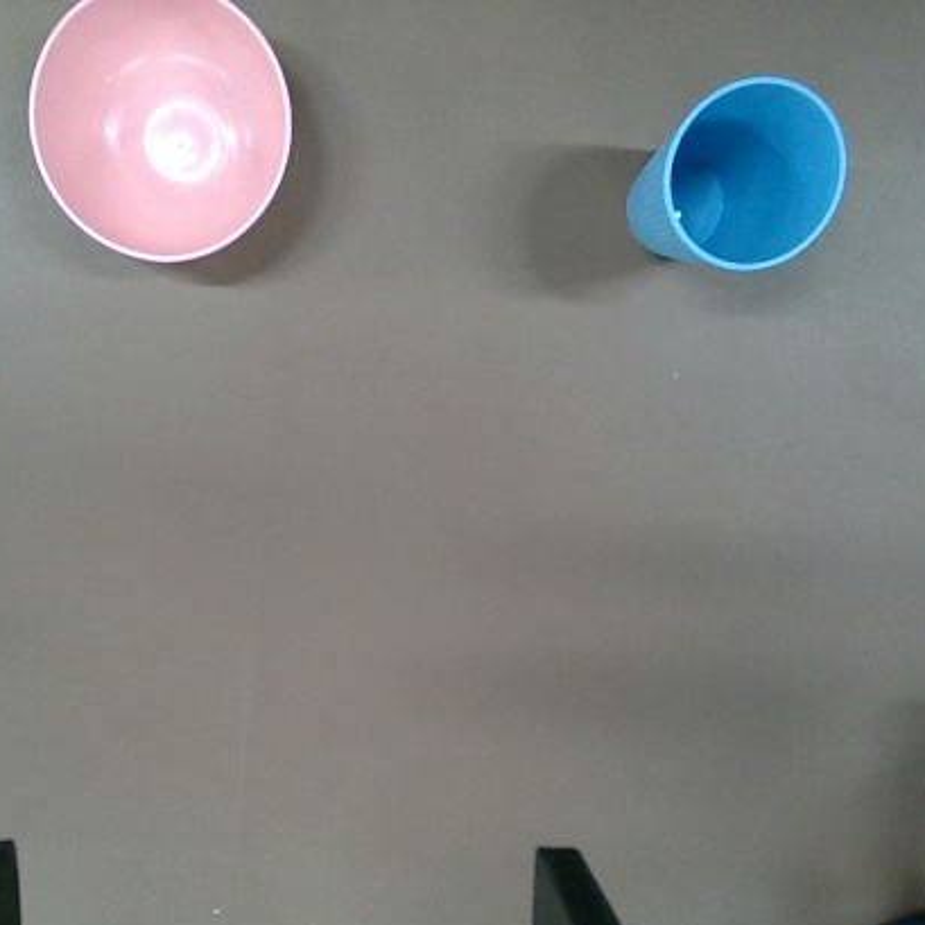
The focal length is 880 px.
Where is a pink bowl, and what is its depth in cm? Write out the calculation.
Position in the image: (159, 96)
Opposite edges: (32, 131), (290, 131)
Size in pixels = 290 − 32 = 258 px
Actual size ≈ 13.4 cm
Depth = focal length × actual size ÷ size in pixels = 880 × 13.4 ÷ 258 = 45.7 cm
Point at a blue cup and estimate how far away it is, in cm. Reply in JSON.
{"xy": [740, 191], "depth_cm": 47.6}
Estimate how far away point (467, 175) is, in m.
0.499
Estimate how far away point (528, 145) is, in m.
0.494
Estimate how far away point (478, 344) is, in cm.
52.1
